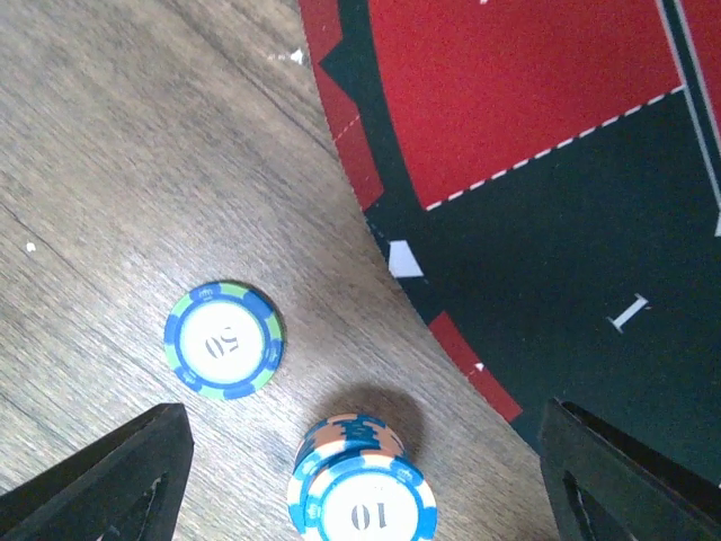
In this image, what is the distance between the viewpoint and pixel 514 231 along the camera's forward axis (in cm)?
14.1

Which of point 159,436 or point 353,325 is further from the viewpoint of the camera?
point 353,325

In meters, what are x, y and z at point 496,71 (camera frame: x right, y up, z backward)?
(0.043, 0.062, -0.135)

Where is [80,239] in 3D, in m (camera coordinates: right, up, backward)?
(-0.093, 0.010, -0.146)

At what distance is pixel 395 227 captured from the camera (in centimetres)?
14.1

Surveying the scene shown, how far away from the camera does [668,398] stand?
0.146m

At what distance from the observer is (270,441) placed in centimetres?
15.3

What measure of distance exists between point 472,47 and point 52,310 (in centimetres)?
16.3

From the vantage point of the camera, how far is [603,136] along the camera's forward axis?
5.40 inches

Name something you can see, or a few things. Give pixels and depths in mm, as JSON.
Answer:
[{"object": "mat", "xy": [541, 135], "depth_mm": 137}]

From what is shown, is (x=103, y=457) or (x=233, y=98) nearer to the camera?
(x=103, y=457)

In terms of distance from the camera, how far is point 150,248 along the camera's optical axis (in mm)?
146

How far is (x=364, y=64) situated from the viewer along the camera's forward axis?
0.136m

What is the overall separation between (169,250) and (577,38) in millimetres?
146

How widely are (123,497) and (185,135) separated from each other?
10.9cm

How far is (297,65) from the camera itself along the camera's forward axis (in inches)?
5.44

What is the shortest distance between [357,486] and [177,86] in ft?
0.446

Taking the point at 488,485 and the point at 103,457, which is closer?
the point at 103,457
